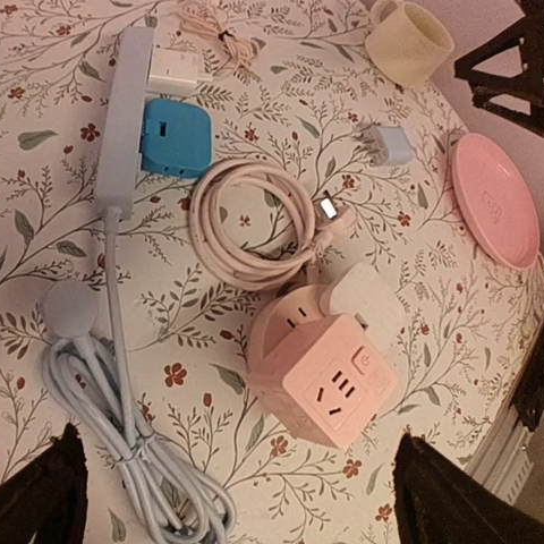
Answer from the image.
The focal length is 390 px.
Q: Figure out whether the blue adapter lies left or right of the hand.
A: Left, I think.
Q: up/down in my cam frame to face the blue adapter
A: Needs to go up.
Q: What's the range from the camera to the blue adapter? Roughly is fine.
A: The camera is 0.29 m from the blue adapter.
